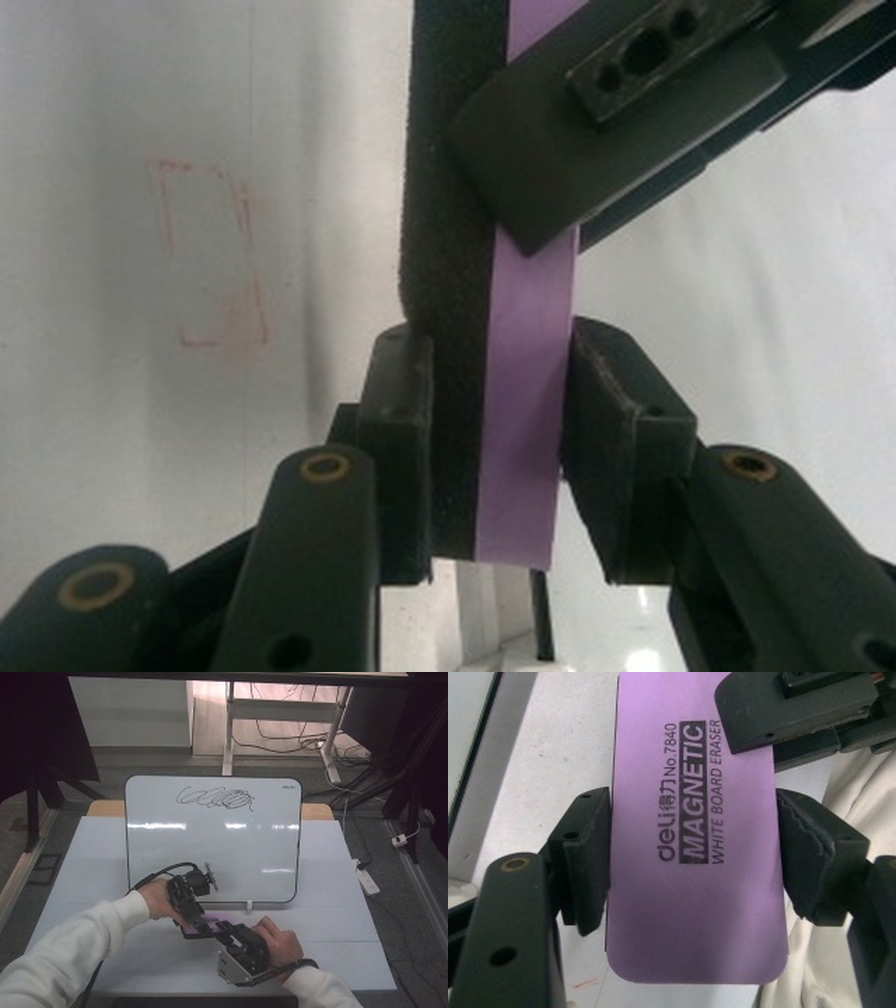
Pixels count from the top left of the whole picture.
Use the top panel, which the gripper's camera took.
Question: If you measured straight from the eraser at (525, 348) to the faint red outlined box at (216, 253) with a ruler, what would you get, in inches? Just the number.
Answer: 3.5

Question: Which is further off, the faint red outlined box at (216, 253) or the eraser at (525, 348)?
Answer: faint red outlined box

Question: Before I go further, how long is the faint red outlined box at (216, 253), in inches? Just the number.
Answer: 1.8

